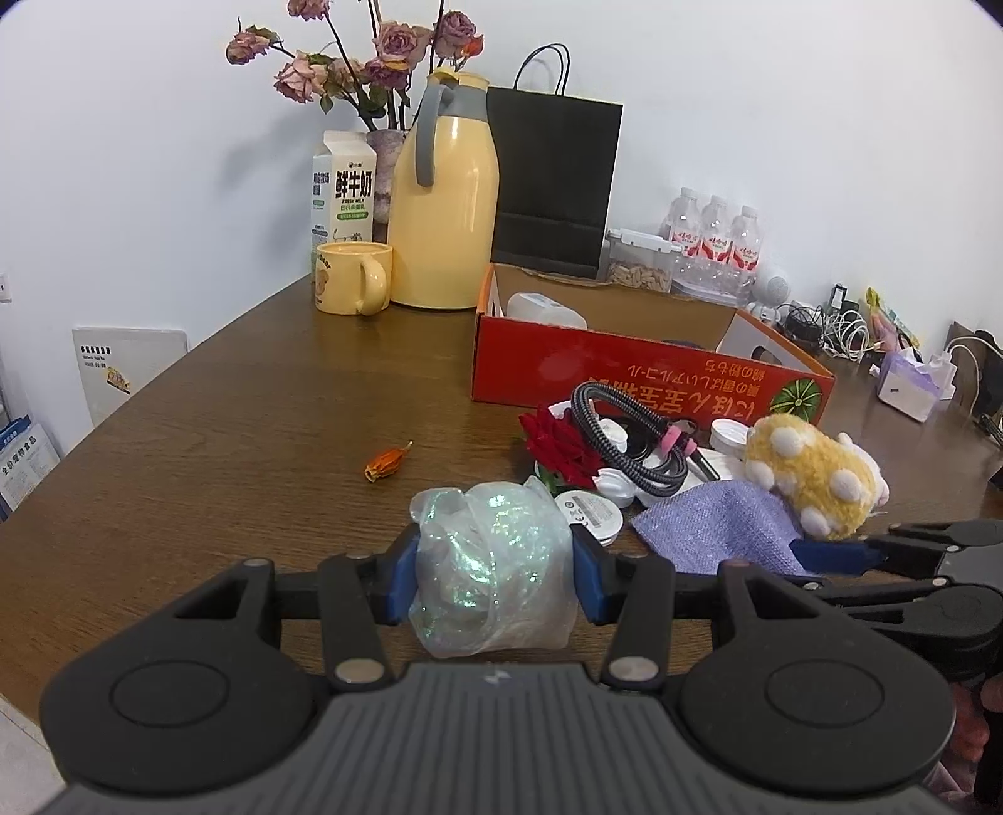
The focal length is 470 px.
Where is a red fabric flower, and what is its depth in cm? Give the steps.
Position in the image: (555, 442)
Opposite edges: (540, 463), (580, 436)
Span in the image = sqrt((580 - 540)^2 + (463 - 436)^2) = 48 px
Actual span ≈ 2.8 cm
Distance = focal length * actual span / span in the image = 470 * 2.8 / 48 = 27.4 cm
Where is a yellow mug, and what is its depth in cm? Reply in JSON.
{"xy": [353, 270], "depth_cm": 49.3}
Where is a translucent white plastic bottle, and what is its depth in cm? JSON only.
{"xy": [715, 233], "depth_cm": 72.1}
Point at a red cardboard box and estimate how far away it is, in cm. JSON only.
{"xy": [524, 363], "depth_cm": 34.5}
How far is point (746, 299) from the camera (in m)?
0.756
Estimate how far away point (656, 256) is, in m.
0.644
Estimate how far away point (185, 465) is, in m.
0.248
